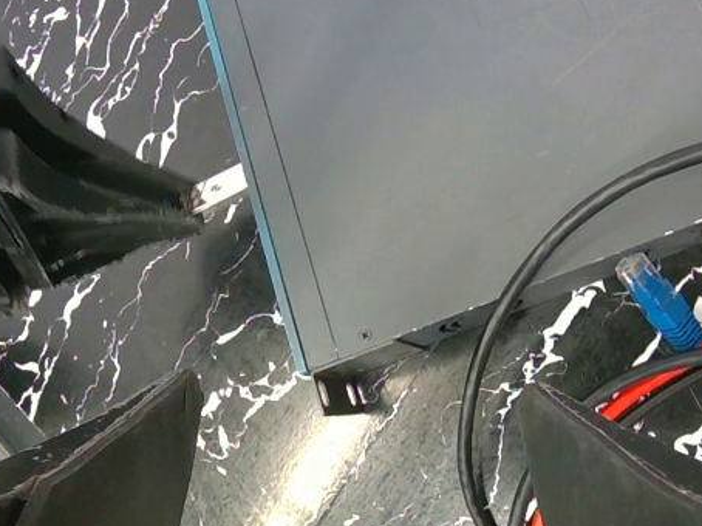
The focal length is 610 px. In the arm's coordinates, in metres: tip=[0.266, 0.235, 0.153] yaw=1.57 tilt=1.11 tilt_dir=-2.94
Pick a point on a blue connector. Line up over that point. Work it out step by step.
Blue connector: at (668, 311)
Going straight down, the gripper lands at: (460, 413)
Error right in the image ≈ 0.081 m
Error up in the image ≈ 0.034 m
Image right, in the arm's axes = (cos(yaw), sin(yaw)) = (cos(1.57), sin(1.57)) = (0.001, 1.000)
Image up, in the arm's axes = (-sin(yaw), cos(yaw)) = (-1.000, 0.001)
Move = error right * image right + error up * image up = 0.081 * (0.001, 1.000) + 0.034 * (-1.000, 0.001) = (-0.034, 0.081) m
New position = tip + move = (0.266, 0.235) + (-0.034, 0.081) = (0.232, 0.316) m
Length of the move = sqrt((-0.034)^2 + 0.081^2) = 0.088 m
Already lined up (within 0.02 m)? 0.088 >= 0.02, so no
